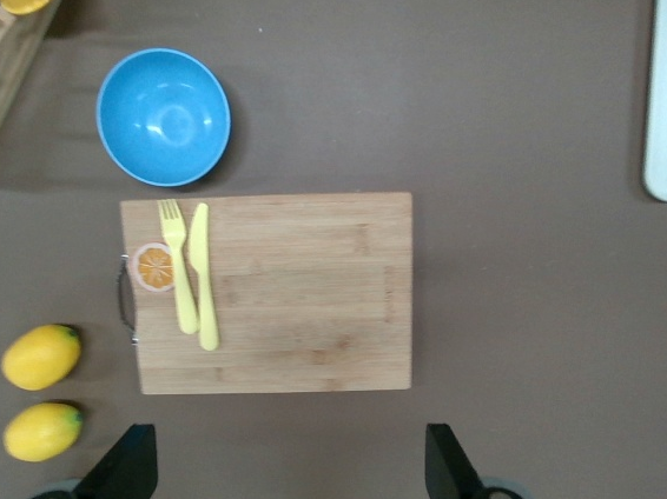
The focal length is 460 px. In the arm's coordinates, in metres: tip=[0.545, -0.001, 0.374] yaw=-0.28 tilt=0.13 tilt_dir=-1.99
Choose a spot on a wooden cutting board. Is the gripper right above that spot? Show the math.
Wooden cutting board: pixel (310, 267)
Going straight down, the gripper lands at: (317, 246)
Error right in the image ≈ -0.009 m
Error up in the image ≈ -0.024 m
Image right, in the arm's axes = (cos(yaw), sin(yaw)) = (cos(-0.28), sin(-0.28)) = (0.961, -0.276)
Image up, in the arm's axes = (-sin(yaw), cos(yaw)) = (0.276, 0.961)
Move = error right · image right + error up · image up = -0.009 · (0.961, -0.276) + (-0.024) · (0.276, 0.961) = (-0.015, -0.021) m
Target = tip + move = (0.545, -0.001) + (-0.015, -0.021) = (0.530, -0.022) m
Length of the move = √((-0.015)² + (-0.021)²) = 0.026 m
Lined up (within 0.02 m)? 0.026 ≥ 0.02, so no
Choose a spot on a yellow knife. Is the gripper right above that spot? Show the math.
Yellow knife: pixel (200, 224)
Going straight down, the gripper lands at: (317, 246)
Error right in the image ≈ -0.131 m
Error up in the image ≈ 0.028 m
Image right, in the arm's axes = (cos(yaw), sin(yaw)) = (cos(-0.28), sin(-0.28)) = (0.961, -0.276)
Image up, in the arm's axes = (-sin(yaw), cos(yaw)) = (0.276, 0.961)
Move = error right · image right + error up · image up = -0.131 · (0.961, -0.276) + 0.028 · (0.276, 0.961) = (-0.118, 0.063) m
Target = tip + move = (0.545, -0.001) + (-0.118, 0.063) = (0.427, 0.062) m
Length of the move = √((-0.118)² + 0.063²) = 0.134 m
Lined up (within 0.02 m)? 0.134 ≥ 0.02, so no
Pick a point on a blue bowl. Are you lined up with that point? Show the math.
Blue bowl: pixel (164, 112)
Going straight down, the gripper lands at: (317, 246)
Error right in the image ≈ -0.162 m
Error up in the image ≈ 0.150 m
Image right, in the arm's axes = (cos(yaw), sin(yaw)) = (cos(-0.28), sin(-0.28)) = (0.961, -0.276)
Image up, in the arm's axes = (-sin(yaw), cos(yaw)) = (0.276, 0.961)
Move = error right · image right + error up · image up = -0.162 · (0.961, -0.276) + 0.150 · (0.276, 0.961) = (-0.114, 0.189) m
Target = tip + move = (0.545, -0.001) + (-0.114, 0.189) = (0.431, 0.188) m
Length of the move = √((-0.114)² + 0.189²) = 0.221 m
Lined up (within 0.02 m)? 0.221 ≥ 0.02, so no
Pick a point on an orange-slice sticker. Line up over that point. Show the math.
Orange-slice sticker: pixel (150, 263)
Going straight down, the gripper lands at: (317, 246)
Error right in the image ≈ -0.191 m
Error up in the image ≈ -0.014 m
Image right, in the arm's axes = (cos(yaw), sin(yaw)) = (cos(-0.28), sin(-0.28)) = (0.961, -0.276)
Image up, in the arm's axes = (-sin(yaw), cos(yaw)) = (0.276, 0.961)
Move = error right · image right + error up · image up = -0.191 · (0.961, -0.276) + (-0.014) · (0.276, 0.961) = (-0.187, 0.039) m
Target = tip + move = (0.545, -0.001) + (-0.187, 0.039) = (0.358, 0.038) m
Length of the move = √((-0.187)² + 0.039²) = 0.191 m
Already lined up (within 0.02 m)? 0.191 ≥ 0.02, so no
